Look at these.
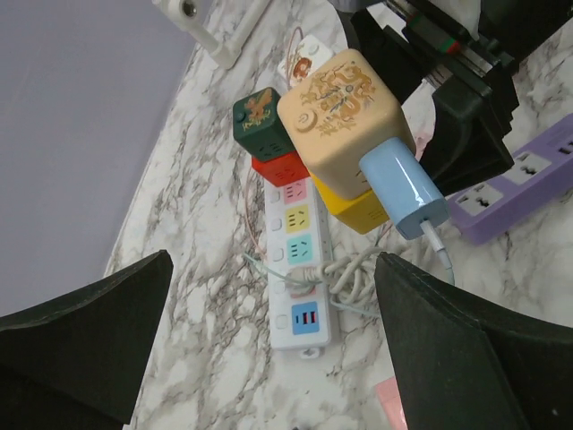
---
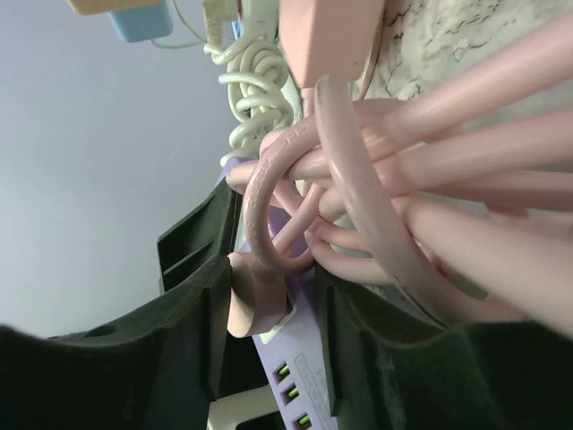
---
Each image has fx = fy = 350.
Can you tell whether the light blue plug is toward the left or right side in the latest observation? Left
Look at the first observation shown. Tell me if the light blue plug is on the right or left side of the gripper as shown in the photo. Right
